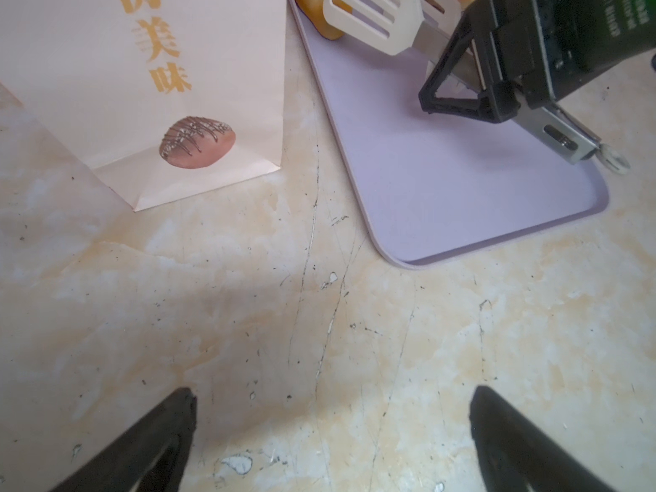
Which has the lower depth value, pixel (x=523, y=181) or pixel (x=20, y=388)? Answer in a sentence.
The nearer to the camera, of pixel (x=523, y=181) and pixel (x=20, y=388), is pixel (x=20, y=388).
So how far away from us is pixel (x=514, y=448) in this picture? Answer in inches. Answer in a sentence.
From the lens, pixel (x=514, y=448) is about 2.8 in away.
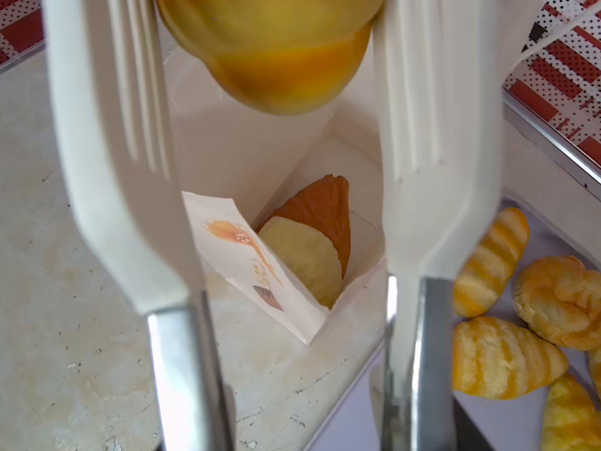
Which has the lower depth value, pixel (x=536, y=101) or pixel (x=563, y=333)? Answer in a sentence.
The nearer to the camera, of pixel (x=536, y=101) and pixel (x=563, y=333), is pixel (x=563, y=333).
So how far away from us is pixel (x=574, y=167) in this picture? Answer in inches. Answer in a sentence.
From the lens, pixel (x=574, y=167) is about 18.4 in away.
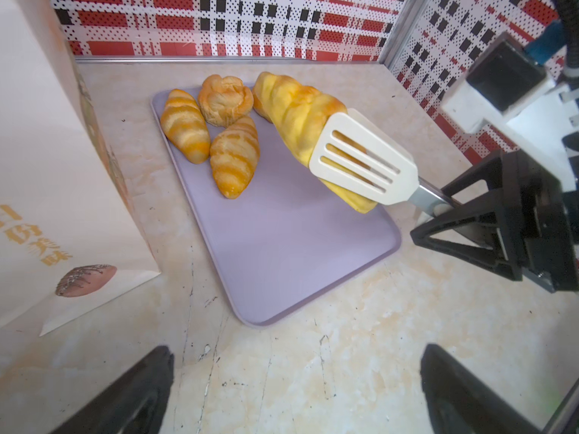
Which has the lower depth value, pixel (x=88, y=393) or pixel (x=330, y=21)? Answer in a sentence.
The nearer to the camera, of pixel (x=88, y=393) and pixel (x=330, y=21), is pixel (x=88, y=393).
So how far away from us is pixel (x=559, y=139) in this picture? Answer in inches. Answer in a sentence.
From the lens, pixel (x=559, y=139) is about 6.1 in away.
